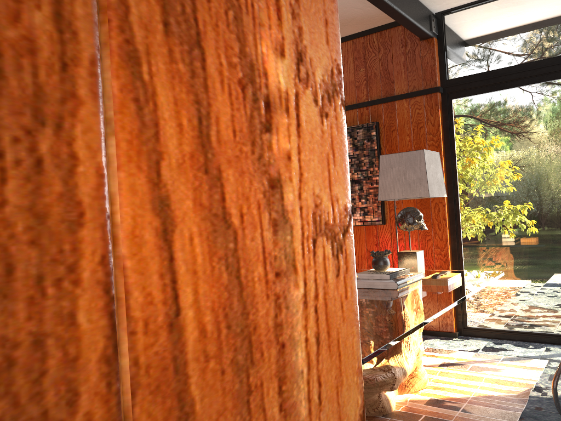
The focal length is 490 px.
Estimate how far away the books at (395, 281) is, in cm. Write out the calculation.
Edges: (357, 285), (423, 277)
Actual size ≈ 36.1 cm
Size in the image = √((423 − 357)² + (285 − 277)²) = 66 px
Distance from the camera = focal length × actual size / size in the image = 490 × 36.1 / 66 = 268.0 cm
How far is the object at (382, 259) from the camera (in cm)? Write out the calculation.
Edges: (380, 251), (380, 271)
Actual size ≈ 11.0 cm
Size in the image = 271 − 251 = 20 px
Distance from the camera = focal length × actual size / size in the image = 490 × 11.0 / 20 = 269.5 cm
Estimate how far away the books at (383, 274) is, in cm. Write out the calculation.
Edges: (357, 276), (410, 272)
Actual size ≈ 29.2 cm
Size in the image = √((410 − 357)² + (276 − 272)²) = 53 px
Distance from the camera = focal length × actual size / size in the image = 490 × 29.2 / 53 = 270.0 cm
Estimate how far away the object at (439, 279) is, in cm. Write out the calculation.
Edges: (421, 278), (461, 278)
Actual size ≈ 21.1 cm
Size in the image = 461 − 421 = 40 px
Distance from the camera = focal length × actual size / size in the image = 490 × 21.1 / 40 = 258.5 cm
